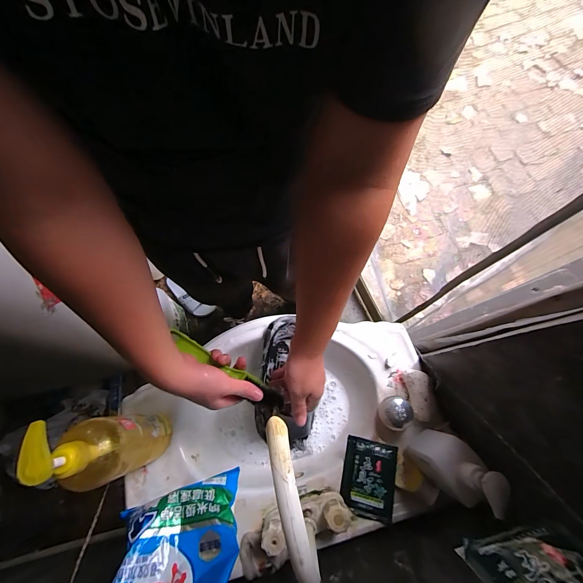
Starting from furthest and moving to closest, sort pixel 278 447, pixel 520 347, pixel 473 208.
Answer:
pixel 473 208
pixel 520 347
pixel 278 447

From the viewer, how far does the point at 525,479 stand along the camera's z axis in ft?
1.271

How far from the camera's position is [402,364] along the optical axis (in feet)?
1.945

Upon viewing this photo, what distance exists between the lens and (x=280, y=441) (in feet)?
1.098

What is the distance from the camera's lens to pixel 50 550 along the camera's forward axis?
917mm

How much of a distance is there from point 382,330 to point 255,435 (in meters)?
0.347

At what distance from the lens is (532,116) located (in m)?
1.707

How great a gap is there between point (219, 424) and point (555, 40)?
2.855 m

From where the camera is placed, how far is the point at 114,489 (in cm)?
94.0

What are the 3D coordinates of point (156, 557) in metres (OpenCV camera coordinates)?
(-0.189, 0.370, 0.410)

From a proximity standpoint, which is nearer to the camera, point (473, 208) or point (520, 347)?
point (520, 347)

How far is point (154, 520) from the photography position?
432mm

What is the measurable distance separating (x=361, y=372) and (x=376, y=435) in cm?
11.9

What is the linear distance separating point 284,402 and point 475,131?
201.3cm

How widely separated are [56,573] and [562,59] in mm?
3250

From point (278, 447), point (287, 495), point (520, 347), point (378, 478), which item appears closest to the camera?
point (287, 495)

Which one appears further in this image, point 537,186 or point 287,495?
point 537,186

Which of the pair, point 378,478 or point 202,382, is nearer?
point 202,382

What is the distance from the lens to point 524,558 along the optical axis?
227 mm

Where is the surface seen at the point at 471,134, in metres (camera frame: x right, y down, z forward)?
(1.068, -0.927, 1.743)

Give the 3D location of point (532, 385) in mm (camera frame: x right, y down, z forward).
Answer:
(294, 114, 359)

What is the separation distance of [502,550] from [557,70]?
2.530m

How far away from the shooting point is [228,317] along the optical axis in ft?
4.116
